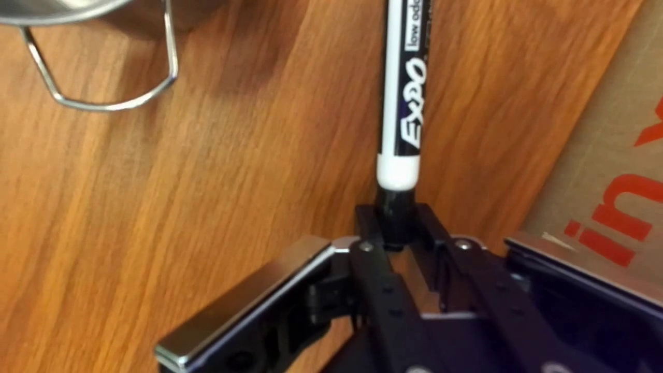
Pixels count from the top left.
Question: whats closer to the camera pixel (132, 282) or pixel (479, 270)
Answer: Pixel (479, 270).

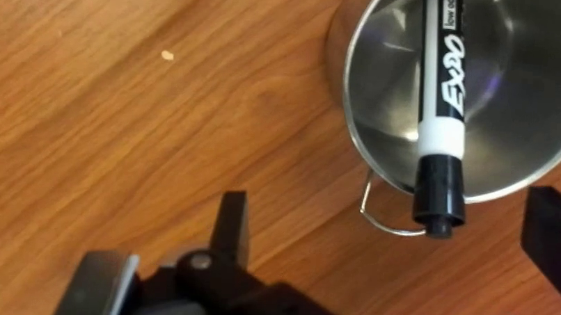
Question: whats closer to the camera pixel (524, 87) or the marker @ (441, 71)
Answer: The marker @ (441, 71).

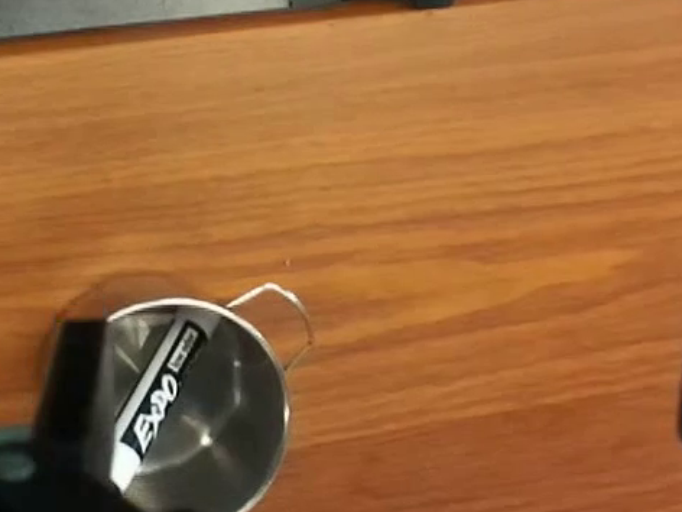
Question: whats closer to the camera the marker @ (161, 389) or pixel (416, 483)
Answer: The marker @ (161, 389).

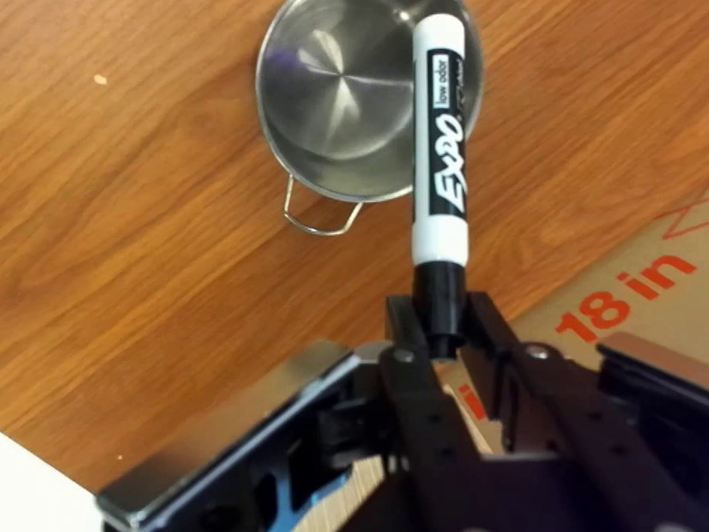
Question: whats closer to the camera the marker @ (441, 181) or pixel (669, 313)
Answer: The marker @ (441, 181).

